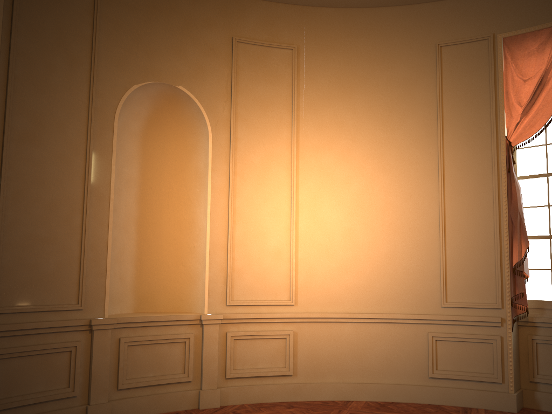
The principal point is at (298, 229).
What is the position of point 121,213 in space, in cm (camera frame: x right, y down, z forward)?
(-174, -15, 469)

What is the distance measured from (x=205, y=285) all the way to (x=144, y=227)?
0.90 metres

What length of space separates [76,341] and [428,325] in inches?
131

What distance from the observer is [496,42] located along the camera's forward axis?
4.94m

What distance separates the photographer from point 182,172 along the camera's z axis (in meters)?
5.06

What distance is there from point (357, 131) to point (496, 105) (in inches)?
56.2

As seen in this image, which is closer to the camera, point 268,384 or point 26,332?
point 26,332

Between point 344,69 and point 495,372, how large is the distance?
351cm

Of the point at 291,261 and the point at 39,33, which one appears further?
the point at 291,261

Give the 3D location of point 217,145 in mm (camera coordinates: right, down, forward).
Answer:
(-826, -854, 4901)

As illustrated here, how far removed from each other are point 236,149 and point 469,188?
2.44 meters

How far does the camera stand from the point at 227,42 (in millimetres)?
5043

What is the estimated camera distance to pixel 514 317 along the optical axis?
464 cm

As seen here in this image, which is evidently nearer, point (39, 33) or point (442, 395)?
point (39, 33)

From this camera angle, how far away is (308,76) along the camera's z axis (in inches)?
206

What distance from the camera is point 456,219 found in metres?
4.93

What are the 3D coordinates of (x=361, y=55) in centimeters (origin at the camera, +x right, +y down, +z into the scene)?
(70, -192, 529)

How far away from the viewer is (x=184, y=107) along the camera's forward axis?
4.97 m

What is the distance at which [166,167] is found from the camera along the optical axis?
506 centimetres

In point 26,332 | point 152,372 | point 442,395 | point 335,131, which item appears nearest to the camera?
point 26,332

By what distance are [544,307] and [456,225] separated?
1151mm

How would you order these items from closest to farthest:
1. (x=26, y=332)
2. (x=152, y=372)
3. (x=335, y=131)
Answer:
(x=26, y=332)
(x=152, y=372)
(x=335, y=131)

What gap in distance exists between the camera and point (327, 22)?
17.5 ft
